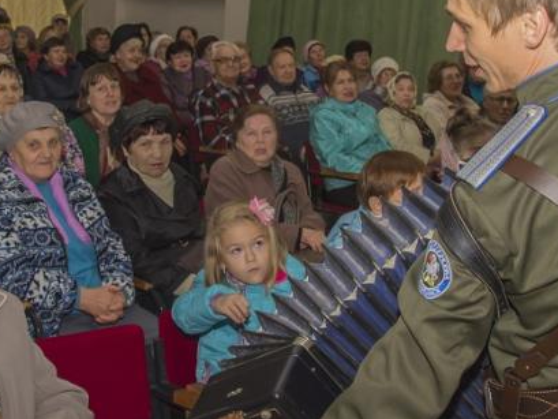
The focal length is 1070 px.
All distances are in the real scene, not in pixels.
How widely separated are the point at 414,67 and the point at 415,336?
32.5ft

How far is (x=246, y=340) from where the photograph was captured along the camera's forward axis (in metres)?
2.09

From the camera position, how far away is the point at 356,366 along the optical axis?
182cm

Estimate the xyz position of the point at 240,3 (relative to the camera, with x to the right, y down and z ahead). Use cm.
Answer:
(-46, -249, 1296)

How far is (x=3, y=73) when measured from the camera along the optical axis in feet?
17.6

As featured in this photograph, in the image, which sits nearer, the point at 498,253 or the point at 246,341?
the point at 498,253

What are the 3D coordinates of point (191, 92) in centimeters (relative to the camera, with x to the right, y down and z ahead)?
(-78, -104, 954)

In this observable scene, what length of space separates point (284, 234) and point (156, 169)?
63 centimetres

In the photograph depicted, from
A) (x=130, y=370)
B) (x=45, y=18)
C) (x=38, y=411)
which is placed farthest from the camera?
(x=45, y=18)

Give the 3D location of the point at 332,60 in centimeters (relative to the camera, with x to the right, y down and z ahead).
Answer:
(41, -114, 821)

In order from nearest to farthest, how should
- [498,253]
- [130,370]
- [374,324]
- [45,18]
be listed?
[498,253] → [374,324] → [130,370] → [45,18]

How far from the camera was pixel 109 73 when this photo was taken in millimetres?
5908

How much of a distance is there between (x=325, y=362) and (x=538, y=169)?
56 cm

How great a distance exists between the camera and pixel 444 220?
145 centimetres

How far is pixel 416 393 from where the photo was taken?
149 centimetres

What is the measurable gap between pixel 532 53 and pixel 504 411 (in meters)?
0.51

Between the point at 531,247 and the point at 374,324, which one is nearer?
the point at 531,247

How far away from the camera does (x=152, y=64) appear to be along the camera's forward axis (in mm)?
9308

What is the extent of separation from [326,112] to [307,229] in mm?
2353

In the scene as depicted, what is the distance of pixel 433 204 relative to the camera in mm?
1920

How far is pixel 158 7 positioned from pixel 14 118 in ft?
35.3

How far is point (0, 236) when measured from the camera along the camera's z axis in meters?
3.71

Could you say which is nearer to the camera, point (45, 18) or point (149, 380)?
point (149, 380)
